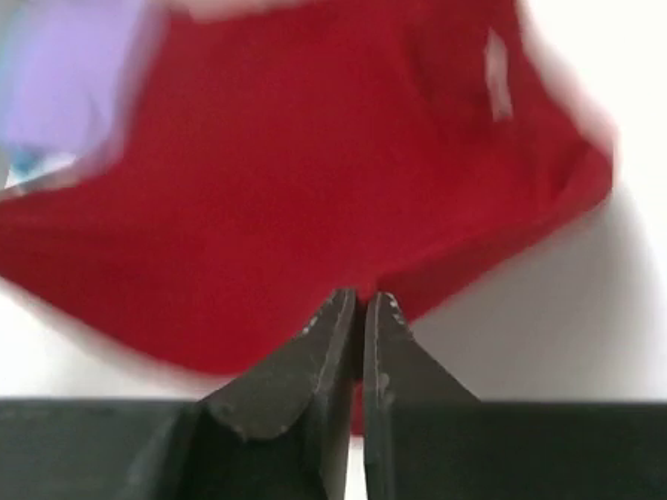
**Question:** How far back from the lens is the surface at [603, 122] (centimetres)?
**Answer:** Looks like 41.4 cm.

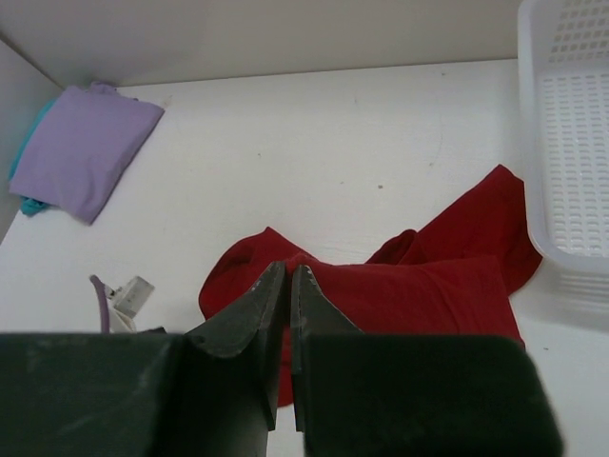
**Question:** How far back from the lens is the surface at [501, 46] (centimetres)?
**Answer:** Looks like 52.0 cm.

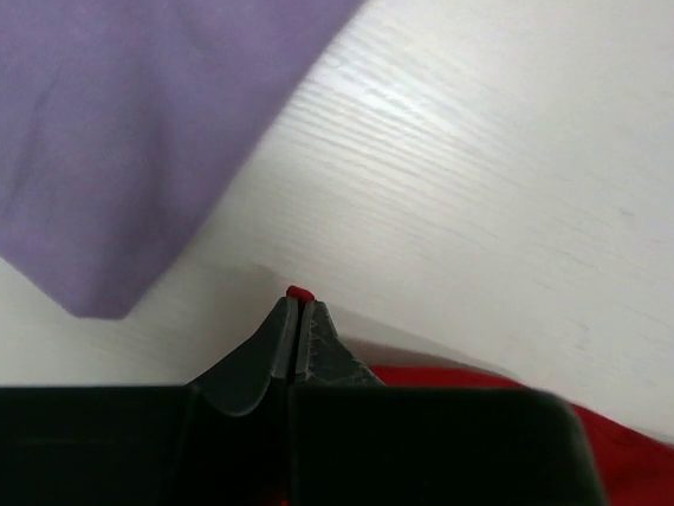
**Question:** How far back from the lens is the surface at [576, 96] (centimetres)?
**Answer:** Looks like 18.1 cm.

